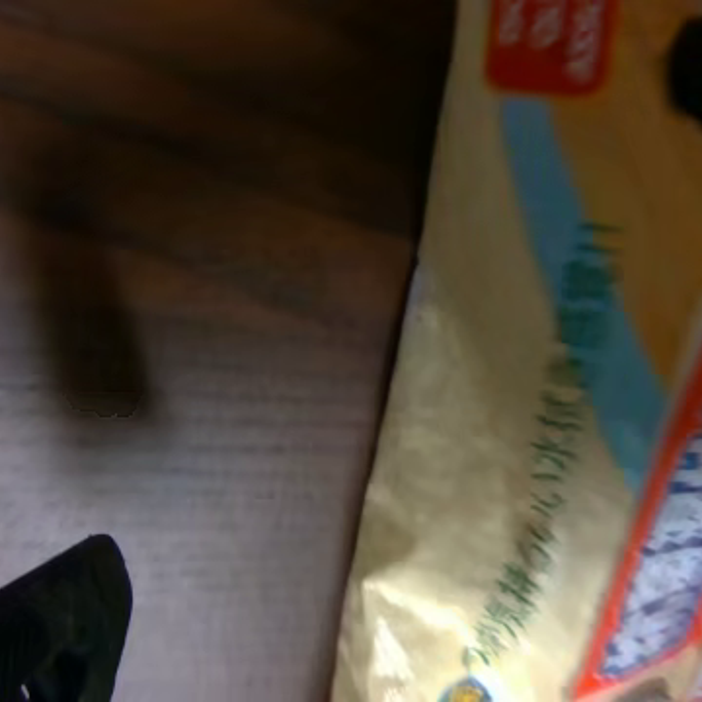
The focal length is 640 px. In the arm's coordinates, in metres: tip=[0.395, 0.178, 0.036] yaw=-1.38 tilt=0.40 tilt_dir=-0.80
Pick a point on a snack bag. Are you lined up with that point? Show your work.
Snack bag: at (677, 351)
Where the gripper would land: (374, 487)
Error right in the picture ≈ 0.042 m
Error up in the picture ≈ 0.032 m
Picture right, in the arm's axes = (cos(yaw), sin(yaw)) = (cos(-1.38), sin(-1.38)) = (0.190, -0.982)
Picture up, in the arm's axes = (-sin(yaw), cos(yaw)) = (0.982, 0.190)
Move = error right × picture right + error up × picture up = 0.042 × (0.190, -0.982) + 0.032 × (0.982, 0.190) = (0.039, -0.035) m
Goal = tip + move = (0.395, 0.178) + (0.039, -0.035) = (0.434, 0.143) m
Length of the move = √(0.039² + (-0.035)²) = 0.052 m
Lined up (within 0.02 m)? 0.052 ≥ 0.02, so no
